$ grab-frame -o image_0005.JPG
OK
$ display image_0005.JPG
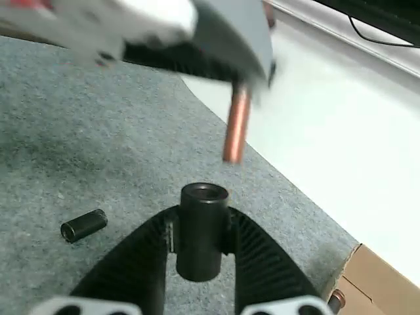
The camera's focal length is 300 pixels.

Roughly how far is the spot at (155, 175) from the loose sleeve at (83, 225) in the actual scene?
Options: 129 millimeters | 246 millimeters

129 millimeters

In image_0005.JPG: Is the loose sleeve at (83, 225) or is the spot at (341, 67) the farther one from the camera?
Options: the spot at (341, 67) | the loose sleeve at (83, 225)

the spot at (341, 67)

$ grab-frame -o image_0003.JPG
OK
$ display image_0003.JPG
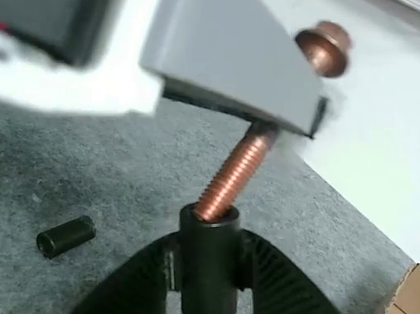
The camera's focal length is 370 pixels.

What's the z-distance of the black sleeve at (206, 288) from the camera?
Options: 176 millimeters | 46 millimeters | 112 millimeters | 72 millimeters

112 millimeters

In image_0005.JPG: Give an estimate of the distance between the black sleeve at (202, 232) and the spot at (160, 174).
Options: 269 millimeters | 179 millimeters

269 millimeters

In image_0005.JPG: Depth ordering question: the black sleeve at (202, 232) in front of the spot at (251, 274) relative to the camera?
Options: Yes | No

No

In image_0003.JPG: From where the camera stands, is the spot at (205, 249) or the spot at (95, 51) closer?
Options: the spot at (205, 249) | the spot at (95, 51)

the spot at (95, 51)

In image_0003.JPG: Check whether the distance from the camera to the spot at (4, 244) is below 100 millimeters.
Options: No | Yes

No

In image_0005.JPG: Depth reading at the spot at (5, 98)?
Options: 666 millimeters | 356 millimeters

356 millimeters

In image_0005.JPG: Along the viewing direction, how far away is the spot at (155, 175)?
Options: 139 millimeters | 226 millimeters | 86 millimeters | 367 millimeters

367 millimeters

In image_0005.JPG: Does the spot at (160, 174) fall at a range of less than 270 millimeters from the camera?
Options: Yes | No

No

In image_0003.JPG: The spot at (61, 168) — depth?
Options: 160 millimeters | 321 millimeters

321 millimeters

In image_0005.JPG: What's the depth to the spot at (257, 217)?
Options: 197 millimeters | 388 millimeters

388 millimeters

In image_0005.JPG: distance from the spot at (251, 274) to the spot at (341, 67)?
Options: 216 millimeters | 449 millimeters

449 millimeters

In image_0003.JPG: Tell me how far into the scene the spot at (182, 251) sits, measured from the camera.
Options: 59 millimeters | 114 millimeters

114 millimeters

